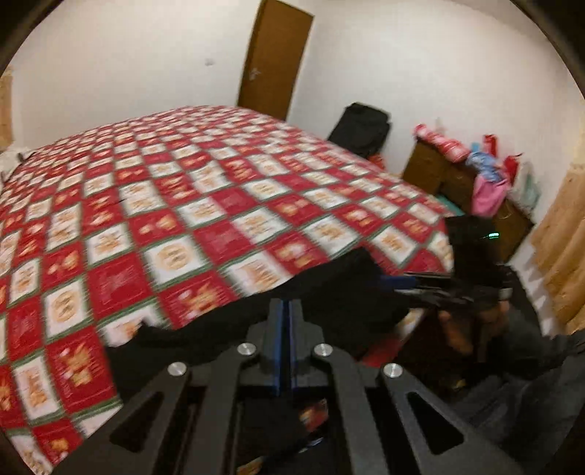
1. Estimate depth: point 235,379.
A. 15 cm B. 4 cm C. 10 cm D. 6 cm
D
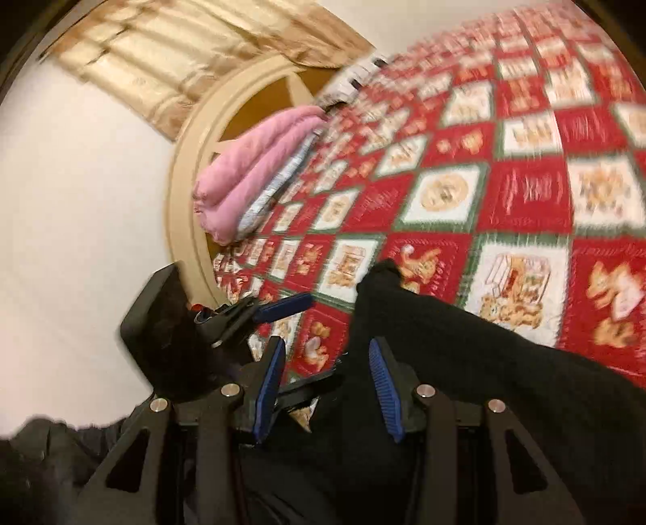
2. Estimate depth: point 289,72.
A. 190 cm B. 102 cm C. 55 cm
B
